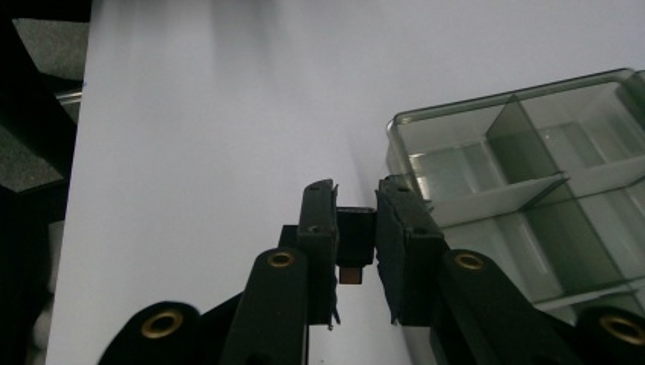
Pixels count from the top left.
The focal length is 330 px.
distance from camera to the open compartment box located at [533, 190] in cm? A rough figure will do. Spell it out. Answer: Fifteen centimetres
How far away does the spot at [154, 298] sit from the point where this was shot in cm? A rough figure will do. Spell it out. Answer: Seventeen centimetres
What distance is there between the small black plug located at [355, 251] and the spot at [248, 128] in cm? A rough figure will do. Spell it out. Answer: Fifteen centimetres
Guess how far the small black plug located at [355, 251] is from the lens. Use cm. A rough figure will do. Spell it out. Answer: Nine centimetres
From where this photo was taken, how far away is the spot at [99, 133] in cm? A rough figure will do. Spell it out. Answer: Twenty-two centimetres
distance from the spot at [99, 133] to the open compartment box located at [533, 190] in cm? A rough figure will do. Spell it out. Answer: Twenty-six centimetres
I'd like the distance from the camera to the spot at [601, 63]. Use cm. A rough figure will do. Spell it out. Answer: Twenty-two centimetres
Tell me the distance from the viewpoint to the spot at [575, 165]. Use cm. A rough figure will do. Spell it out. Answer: Nineteen centimetres
